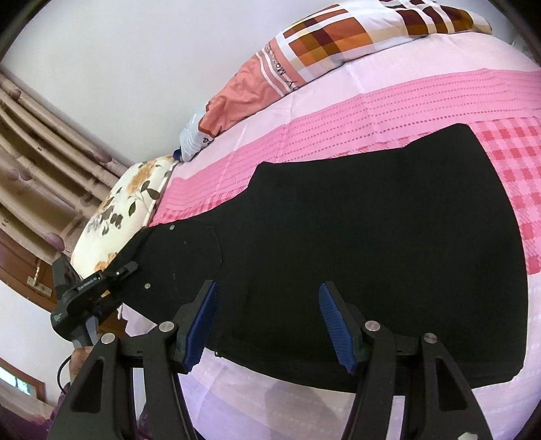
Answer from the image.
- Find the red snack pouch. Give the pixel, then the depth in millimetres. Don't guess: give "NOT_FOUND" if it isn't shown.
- NOT_FOUND
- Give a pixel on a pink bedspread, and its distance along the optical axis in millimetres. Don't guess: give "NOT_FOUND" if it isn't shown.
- [390, 110], 214 mm
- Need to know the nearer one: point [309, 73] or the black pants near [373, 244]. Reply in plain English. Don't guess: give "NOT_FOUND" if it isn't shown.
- Weighing point [309, 73] against the black pants near [373, 244] for camera distance, the nearer is the black pants near [373, 244].
